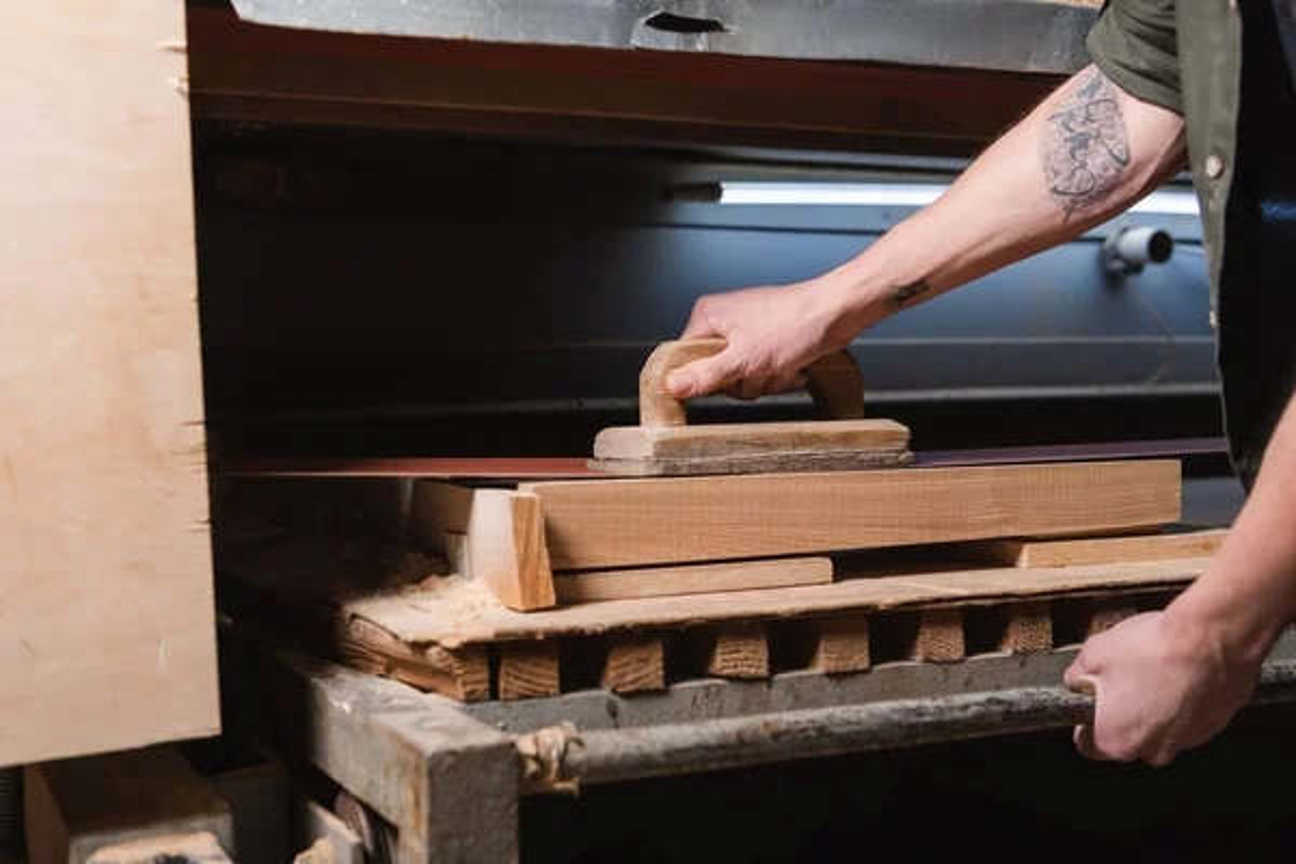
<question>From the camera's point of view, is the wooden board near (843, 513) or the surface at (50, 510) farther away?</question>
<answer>The wooden board near (843, 513).</answer>
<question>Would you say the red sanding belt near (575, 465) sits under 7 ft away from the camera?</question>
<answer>Yes.</answer>
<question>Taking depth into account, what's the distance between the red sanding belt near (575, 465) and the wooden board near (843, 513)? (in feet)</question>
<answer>About 0.6 ft.</answer>
